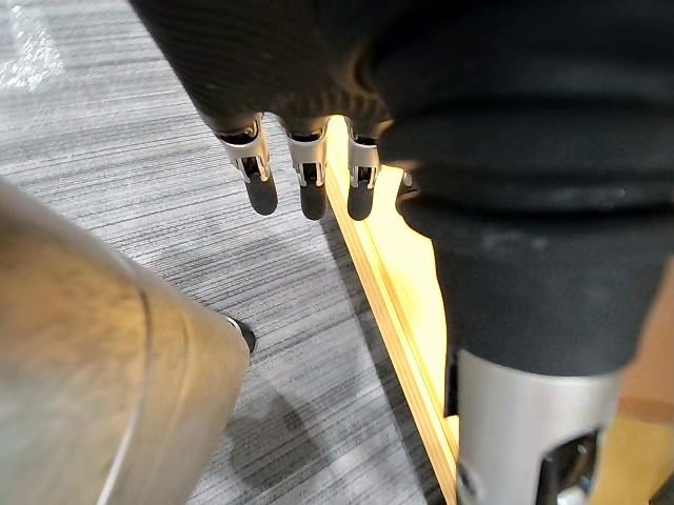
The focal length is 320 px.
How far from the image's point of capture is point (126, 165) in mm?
573

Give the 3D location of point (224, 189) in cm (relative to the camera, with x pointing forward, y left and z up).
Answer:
(61.8, 23.6, 14.3)

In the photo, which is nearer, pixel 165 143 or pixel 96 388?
pixel 96 388

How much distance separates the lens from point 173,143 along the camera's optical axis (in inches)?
23.85

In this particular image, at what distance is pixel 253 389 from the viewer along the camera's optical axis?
557mm

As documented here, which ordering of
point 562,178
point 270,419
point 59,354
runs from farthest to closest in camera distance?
1. point 270,419
2. point 59,354
3. point 562,178

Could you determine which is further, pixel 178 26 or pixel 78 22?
pixel 78 22

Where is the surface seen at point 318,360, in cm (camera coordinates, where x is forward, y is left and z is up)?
(60.3, 5.3, -18.3)

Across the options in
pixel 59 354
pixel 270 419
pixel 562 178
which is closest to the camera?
pixel 562 178

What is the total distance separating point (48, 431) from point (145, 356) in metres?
0.03

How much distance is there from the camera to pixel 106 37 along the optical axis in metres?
0.60

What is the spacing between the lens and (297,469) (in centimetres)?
55.3

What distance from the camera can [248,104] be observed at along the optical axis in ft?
0.30

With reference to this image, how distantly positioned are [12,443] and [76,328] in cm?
2.7

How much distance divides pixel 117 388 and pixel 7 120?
727 mm

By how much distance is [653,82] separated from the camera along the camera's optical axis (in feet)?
0.14

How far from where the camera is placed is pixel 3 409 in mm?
62

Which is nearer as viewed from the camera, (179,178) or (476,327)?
(476,327)

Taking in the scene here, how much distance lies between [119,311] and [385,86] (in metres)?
0.09

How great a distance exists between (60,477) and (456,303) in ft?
0.30

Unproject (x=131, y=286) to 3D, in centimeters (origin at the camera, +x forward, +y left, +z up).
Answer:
(10.1, 6.8, -0.7)

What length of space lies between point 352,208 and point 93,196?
572mm

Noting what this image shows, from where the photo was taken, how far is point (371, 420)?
612 mm
